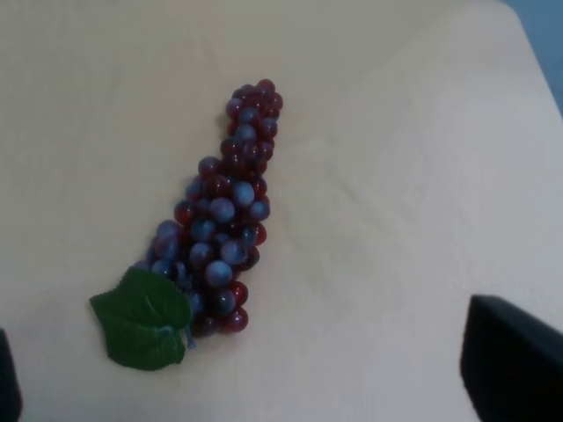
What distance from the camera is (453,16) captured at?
1.896 ft

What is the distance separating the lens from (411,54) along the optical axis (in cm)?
54.4

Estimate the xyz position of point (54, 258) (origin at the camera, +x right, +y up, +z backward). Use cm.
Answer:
(-17.5, -2.8, -40.9)

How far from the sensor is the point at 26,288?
394mm

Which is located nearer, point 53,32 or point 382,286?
point 382,286

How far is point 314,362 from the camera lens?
1.207 ft

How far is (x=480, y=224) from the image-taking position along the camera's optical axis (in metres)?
0.43

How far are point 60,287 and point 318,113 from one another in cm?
26.5

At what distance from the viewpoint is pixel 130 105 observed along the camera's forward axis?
0.50 metres

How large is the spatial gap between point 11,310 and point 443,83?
419mm

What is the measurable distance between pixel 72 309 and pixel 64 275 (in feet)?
0.10

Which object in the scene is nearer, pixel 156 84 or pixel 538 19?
pixel 156 84

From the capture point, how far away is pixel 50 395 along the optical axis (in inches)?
13.90

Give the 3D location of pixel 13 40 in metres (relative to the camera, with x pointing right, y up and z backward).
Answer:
(-0.274, 0.182, -0.546)

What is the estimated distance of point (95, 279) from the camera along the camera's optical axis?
40.0 cm

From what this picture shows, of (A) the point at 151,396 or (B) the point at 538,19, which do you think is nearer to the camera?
(A) the point at 151,396

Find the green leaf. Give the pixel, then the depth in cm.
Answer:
(142,319), 36.0 cm

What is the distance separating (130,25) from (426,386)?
450mm
